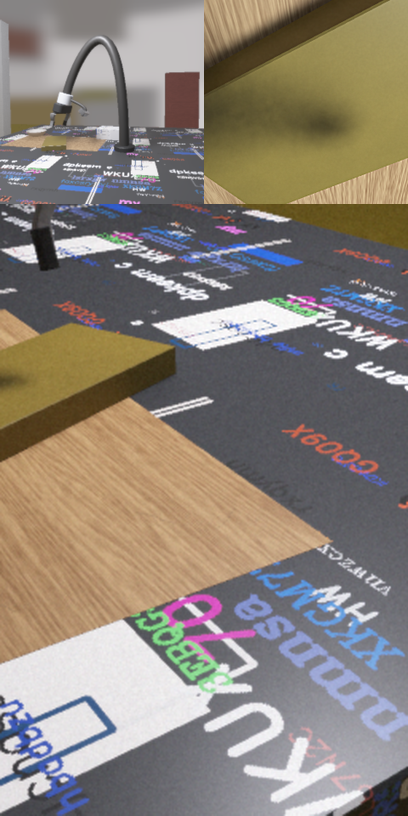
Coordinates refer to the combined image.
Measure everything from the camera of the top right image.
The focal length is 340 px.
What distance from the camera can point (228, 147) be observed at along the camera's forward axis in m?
0.19

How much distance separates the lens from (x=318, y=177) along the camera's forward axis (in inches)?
8.38

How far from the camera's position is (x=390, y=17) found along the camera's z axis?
143mm

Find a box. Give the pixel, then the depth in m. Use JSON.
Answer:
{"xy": [380, 71], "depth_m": 0.161}

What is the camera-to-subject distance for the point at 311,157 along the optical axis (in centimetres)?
19.9

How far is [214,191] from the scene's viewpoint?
0.826 feet

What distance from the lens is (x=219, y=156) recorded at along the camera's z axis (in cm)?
19.2

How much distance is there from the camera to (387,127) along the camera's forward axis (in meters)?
0.19

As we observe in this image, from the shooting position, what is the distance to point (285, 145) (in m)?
0.19
